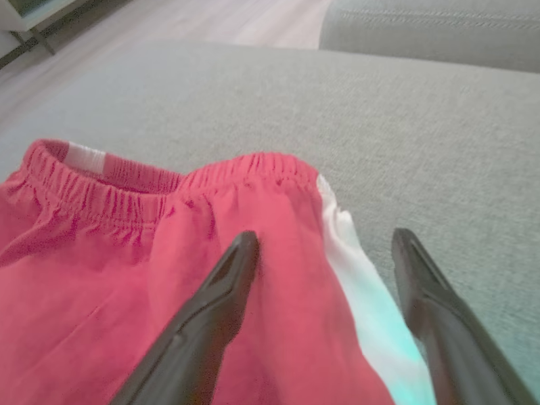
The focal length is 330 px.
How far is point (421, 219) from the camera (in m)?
0.16
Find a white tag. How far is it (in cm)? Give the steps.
Position in the image: (85, 158)
Opposite edges: (67, 153), (103, 164)
Apparent size = sqrt((103 - 67)^2 + (164 - 153)^2) = 38 px
Actual size ≈ 1.8 cm
Depth = focal length * actual size / apparent size = 330 * 1.8 / 38 = 15.6 cm
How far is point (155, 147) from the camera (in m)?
0.25
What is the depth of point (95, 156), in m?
0.16
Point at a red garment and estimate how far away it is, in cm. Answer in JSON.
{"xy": [88, 250], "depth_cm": 14.6}
